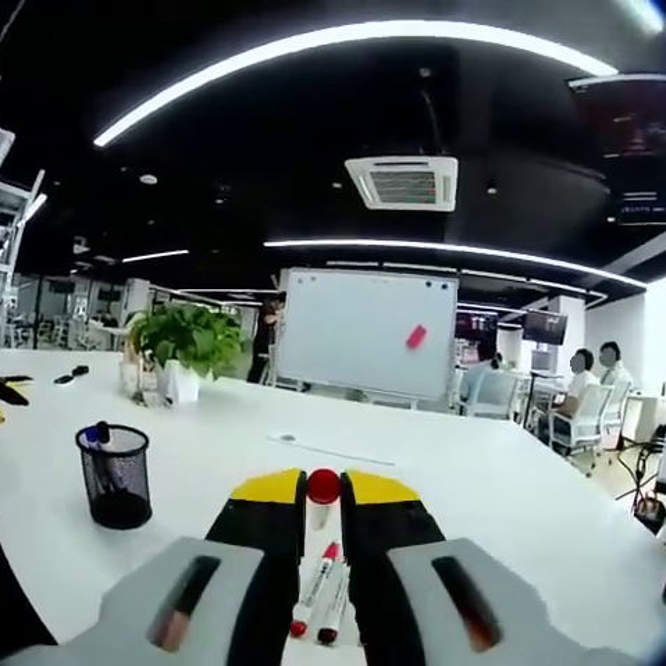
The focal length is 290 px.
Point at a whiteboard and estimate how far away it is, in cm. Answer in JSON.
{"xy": [351, 320], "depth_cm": 148.7}
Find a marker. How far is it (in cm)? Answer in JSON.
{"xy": [328, 559], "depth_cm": 23.6}
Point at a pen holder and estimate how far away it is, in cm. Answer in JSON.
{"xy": [113, 448], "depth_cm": 22.3}
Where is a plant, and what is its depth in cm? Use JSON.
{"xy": [189, 334], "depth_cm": 76.4}
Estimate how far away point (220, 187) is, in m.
3.047
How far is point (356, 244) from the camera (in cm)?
431.3
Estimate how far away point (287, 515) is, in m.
0.074
